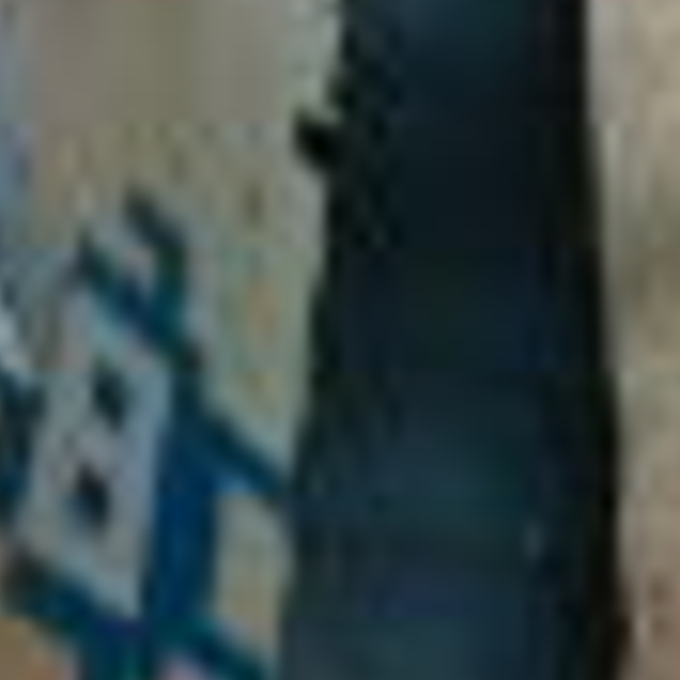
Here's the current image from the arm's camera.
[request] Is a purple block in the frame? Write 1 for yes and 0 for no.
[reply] 0
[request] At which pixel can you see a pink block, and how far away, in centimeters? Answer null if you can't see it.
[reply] null
[request] At which pixel can you see a dark strip, and how far away, in centimeters? Answer null if you can't see it.
[reply] column 471, row 363, 14.9 cm
